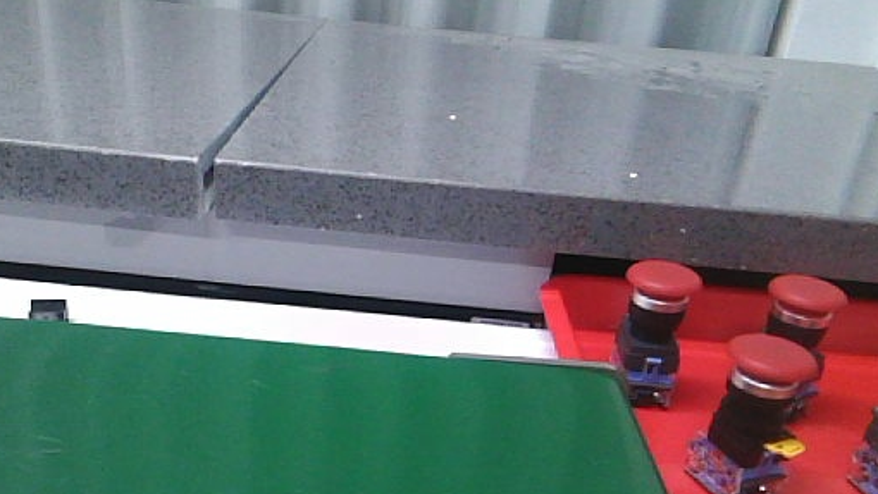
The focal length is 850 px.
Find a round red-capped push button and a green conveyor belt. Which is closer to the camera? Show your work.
Round red-capped push button: at (766, 358), depth ≈ 37.6 cm
Green conveyor belt: at (93, 453), depth ≈ 29.8 cm
Depths: 29.8 < 37.6
Answer: green conveyor belt
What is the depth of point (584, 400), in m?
0.354
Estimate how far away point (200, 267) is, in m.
0.567
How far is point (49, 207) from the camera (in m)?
0.538
